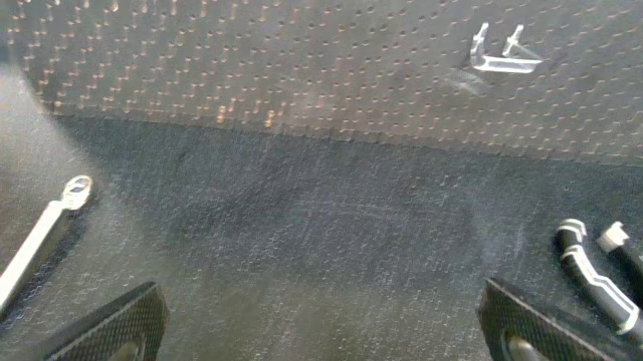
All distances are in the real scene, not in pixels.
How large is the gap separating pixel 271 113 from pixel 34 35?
23.1 centimetres

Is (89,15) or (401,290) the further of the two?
(89,15)

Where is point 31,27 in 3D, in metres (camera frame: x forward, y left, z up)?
(0.298, 0.261, 0.142)

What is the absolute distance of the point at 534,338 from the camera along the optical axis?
0.224 feet

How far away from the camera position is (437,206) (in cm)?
29.1

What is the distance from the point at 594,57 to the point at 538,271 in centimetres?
18.5

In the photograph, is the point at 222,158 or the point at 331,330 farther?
the point at 222,158

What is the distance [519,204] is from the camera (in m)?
0.295

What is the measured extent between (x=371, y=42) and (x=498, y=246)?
0.201 metres

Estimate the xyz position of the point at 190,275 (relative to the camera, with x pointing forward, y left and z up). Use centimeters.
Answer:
(23.8, 9.1, -6.9)

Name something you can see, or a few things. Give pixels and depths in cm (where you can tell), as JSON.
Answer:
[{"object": "wrench", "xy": [41, 241], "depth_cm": 23.8}, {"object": "wire hook", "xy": [504, 63]}]

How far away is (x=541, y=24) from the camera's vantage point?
25.7 cm

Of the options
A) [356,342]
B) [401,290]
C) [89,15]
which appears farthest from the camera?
[89,15]

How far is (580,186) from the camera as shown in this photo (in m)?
0.314

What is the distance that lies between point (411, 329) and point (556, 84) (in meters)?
0.250

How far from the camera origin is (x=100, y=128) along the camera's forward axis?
0.348 meters

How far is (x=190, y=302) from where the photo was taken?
22.3cm

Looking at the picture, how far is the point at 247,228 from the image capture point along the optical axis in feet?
0.877
